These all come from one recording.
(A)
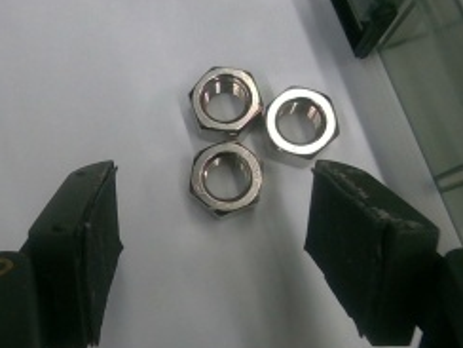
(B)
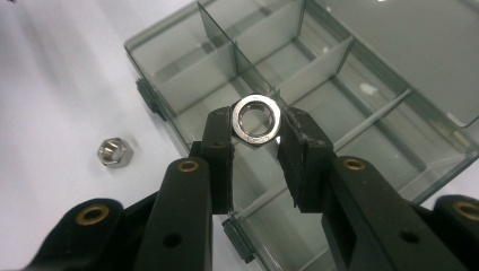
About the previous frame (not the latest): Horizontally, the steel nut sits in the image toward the right.
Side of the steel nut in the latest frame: left.
